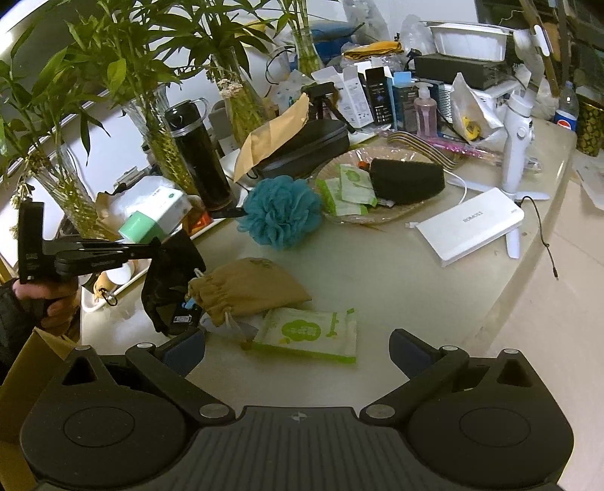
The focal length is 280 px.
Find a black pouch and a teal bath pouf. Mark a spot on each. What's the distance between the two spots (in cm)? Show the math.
Black pouch: pixel (404, 181), depth ≈ 40.3 cm
Teal bath pouf: pixel (279, 211), depth ≈ 38.9 cm
Gap across the image ≈ 19.6 cm
Depth gap = 40.3 − 38.9 = 1.4 cm
Distance = √(gap across the image² + depth gap²) = √(19.6² + 1.4²) = 19.6 cm
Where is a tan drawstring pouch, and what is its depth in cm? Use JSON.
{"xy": [248, 291], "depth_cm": 31.5}
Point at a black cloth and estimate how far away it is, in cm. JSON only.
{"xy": [170, 279], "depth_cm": 35.5}
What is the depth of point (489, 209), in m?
0.34
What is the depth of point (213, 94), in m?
0.99
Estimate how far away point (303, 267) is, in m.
0.40
